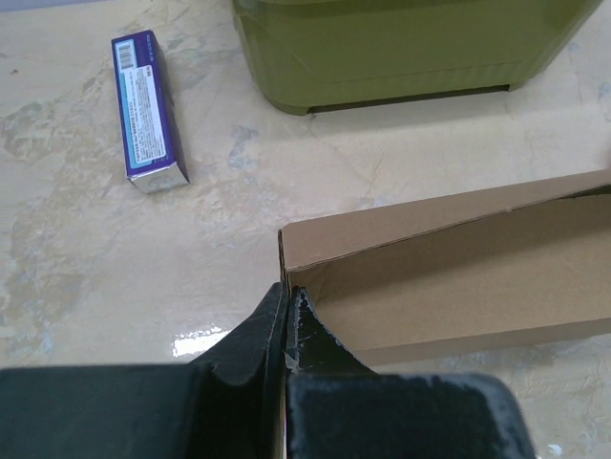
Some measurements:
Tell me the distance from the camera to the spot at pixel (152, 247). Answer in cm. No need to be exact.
37 centimeters
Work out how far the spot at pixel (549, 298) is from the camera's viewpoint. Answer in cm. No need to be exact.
17 centimeters
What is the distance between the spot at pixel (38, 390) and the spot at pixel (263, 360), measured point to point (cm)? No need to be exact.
5 centimeters
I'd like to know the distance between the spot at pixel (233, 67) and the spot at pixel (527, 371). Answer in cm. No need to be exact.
45 centimeters
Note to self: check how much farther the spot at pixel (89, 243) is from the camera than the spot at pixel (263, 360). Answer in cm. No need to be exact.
29 centimeters
